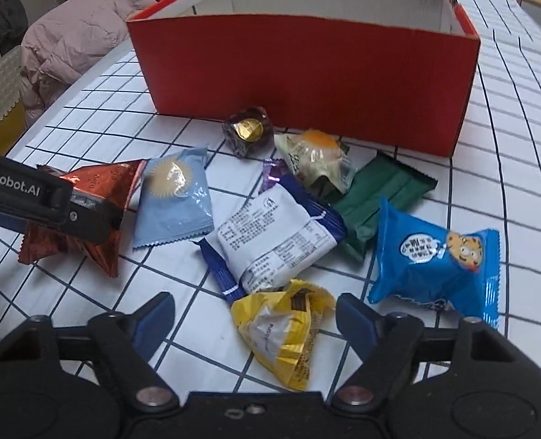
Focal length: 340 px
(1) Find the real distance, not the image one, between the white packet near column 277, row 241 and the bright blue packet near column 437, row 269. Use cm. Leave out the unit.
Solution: 9.0
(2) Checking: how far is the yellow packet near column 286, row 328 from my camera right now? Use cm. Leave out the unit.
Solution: 14.7
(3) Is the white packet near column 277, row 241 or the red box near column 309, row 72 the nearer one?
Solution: white packet
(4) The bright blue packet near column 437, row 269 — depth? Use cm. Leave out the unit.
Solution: 15.7
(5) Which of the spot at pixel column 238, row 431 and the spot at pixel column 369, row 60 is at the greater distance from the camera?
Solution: spot at pixel column 369, row 60
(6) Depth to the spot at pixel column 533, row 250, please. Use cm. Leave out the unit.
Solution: 19.0
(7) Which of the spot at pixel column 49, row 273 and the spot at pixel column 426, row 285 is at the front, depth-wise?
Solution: spot at pixel column 426, row 285
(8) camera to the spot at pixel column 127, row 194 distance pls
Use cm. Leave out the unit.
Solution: 21.6
